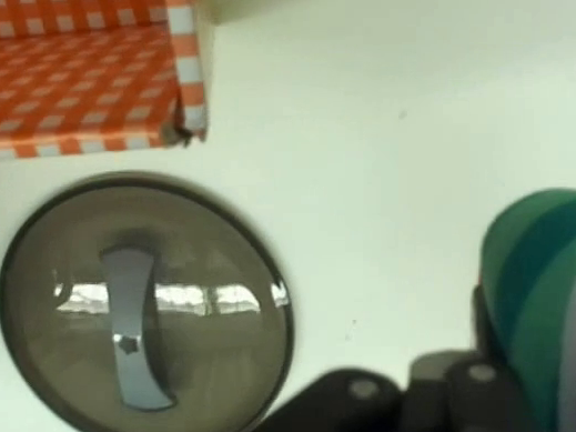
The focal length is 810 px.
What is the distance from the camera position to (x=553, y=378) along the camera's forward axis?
0.12 metres

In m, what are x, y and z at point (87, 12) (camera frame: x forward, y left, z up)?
(0.278, 0.066, 0.067)

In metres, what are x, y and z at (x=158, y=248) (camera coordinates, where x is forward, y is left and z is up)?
(0.300, 0.046, -0.012)

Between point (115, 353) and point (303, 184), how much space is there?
97mm

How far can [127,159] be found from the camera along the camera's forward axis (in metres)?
0.30

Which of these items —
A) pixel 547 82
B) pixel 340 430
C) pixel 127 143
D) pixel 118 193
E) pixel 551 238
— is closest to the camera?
pixel 340 430

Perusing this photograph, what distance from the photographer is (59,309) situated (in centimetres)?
31.7

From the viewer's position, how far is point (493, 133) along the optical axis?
0.892ft

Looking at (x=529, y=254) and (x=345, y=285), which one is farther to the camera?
(x=345, y=285)

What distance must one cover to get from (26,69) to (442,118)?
131 millimetres

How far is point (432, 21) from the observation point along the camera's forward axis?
0.865 feet

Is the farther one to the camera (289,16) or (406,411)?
(289,16)

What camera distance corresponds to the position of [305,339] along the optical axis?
0.31 meters

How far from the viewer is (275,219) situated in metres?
0.30

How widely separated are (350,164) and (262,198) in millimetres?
34

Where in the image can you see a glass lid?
(147, 320)

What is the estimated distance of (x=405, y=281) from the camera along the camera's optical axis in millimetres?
295

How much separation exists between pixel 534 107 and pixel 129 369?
0.17 metres
